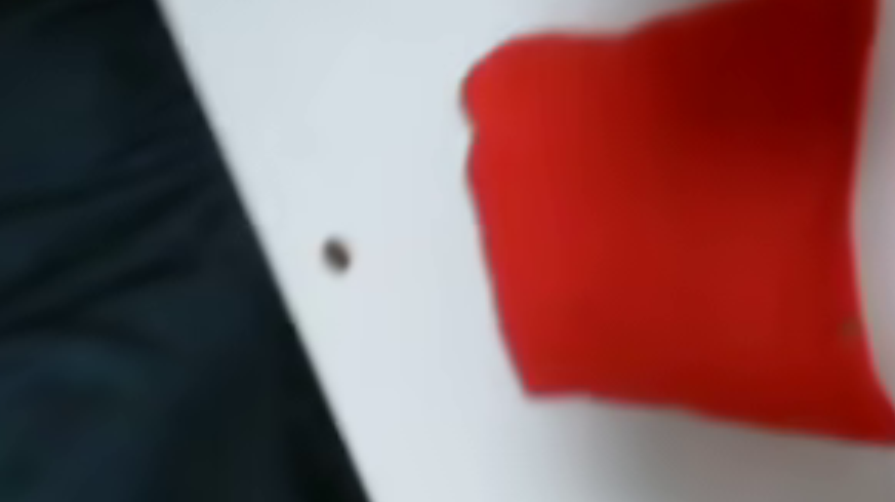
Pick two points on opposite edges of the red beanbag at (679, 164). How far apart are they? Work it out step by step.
Physical size ≈ 7.5 cm
Endpoints: (670, 17), (694, 411)
Apparent size = √((694 - 670)² + (411 - 17)²) = 395 px
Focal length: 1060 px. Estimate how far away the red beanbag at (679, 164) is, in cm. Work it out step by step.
Depth = focal length × physical size / apparent size = 1060 × 7.5 / 395 = 20.1 cm
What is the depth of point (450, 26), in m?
0.208
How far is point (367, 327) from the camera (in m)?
0.249
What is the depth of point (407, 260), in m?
0.236
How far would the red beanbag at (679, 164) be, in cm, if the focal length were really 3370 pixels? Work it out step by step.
Depth = focal length × physical size / apparent size = 3370 × 7.5 / 395 = 64.0 cm
